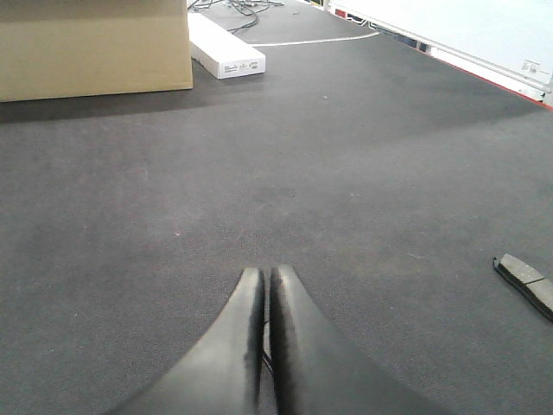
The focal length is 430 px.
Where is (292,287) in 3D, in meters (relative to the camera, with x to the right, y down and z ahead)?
(0.006, 0.024, 0.104)

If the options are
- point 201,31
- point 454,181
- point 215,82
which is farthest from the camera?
point 201,31

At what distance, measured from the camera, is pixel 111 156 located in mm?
747

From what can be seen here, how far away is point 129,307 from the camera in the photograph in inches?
18.22

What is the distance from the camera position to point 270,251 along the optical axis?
1.791 feet

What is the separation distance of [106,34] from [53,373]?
72.2cm

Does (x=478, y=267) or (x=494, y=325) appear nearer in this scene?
(x=494, y=325)

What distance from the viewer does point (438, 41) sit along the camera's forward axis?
1304mm

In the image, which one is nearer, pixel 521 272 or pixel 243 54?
pixel 521 272

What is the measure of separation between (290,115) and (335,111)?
0.104 meters

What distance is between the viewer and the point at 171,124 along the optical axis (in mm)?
859

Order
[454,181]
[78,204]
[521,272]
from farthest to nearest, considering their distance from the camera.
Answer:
[454,181] > [78,204] > [521,272]

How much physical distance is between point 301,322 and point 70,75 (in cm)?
98.6

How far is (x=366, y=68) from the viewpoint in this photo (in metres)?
1.191

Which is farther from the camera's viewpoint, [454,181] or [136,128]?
[136,128]

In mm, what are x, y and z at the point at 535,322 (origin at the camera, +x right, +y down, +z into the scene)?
(288, 143, 460)

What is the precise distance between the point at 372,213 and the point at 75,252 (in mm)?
403

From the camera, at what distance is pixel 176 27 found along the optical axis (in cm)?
93.8

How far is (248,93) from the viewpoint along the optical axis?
1.013 meters

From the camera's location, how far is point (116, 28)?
2.960 feet

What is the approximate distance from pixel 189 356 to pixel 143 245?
49.8cm

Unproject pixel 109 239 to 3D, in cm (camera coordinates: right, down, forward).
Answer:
(-20.4, 6.7, 55.7)

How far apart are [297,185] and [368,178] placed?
0.395 feet
